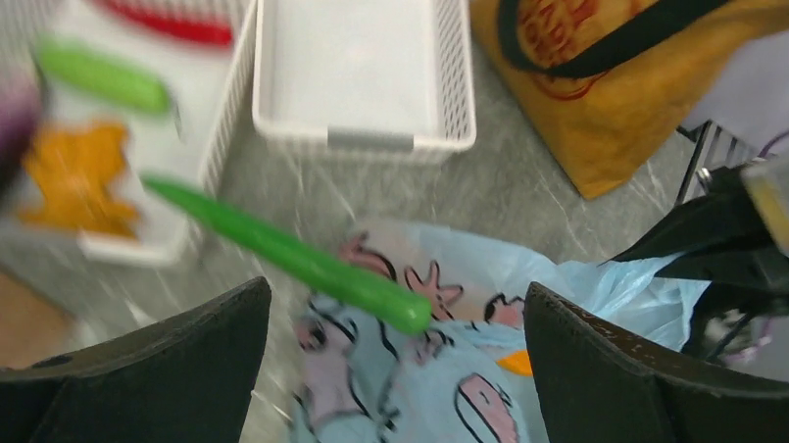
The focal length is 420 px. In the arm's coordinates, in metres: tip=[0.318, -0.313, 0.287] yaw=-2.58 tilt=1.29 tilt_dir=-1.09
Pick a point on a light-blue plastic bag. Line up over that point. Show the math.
Light-blue plastic bag: pixel (411, 404)
Spot straight below the gripper: (332, 364)
Error right in the picture ~ 0.040 m
Error up in the picture ~ -0.037 m
Picture right, in the arm's axes = (cos(yaw), sin(yaw)) = (cos(-2.58), sin(-2.58)) = (-0.846, -0.533)
Picture up, in the arm's axes = (-sin(yaw), cos(yaw)) = (0.533, -0.846)
Move = error right * picture right + error up * picture up = 0.040 * (-0.846, -0.533) + (-0.037) * (0.533, -0.846) = (-0.054, 0.010) m
New position = tip + move = (0.318, -0.313) + (-0.054, 0.010) = (0.264, -0.303) m
Distance to move = sqrt((-0.054)**2 + 0.010**2) = 0.055 m
Lined up already (within 0.02 m)? 0.055 >= 0.02, so no
